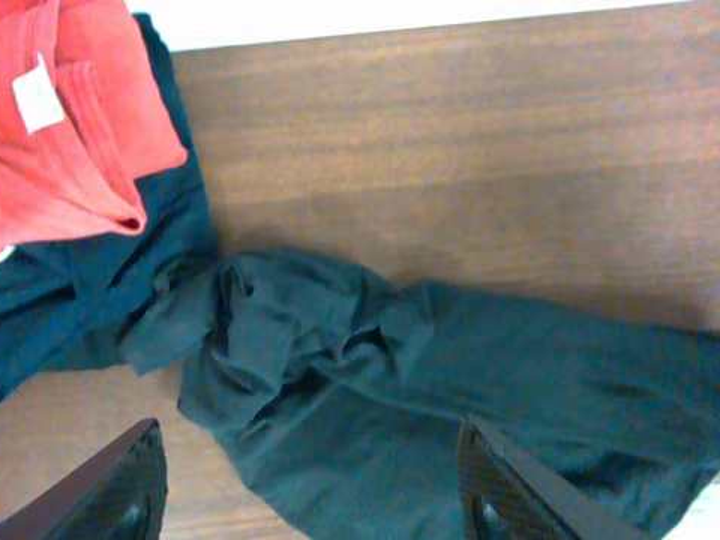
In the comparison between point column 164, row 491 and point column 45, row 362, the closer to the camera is point column 164, row 491.
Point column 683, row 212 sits 43 cm from the camera.
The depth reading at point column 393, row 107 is 43 cm.
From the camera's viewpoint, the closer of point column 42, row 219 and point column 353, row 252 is point column 42, row 219.
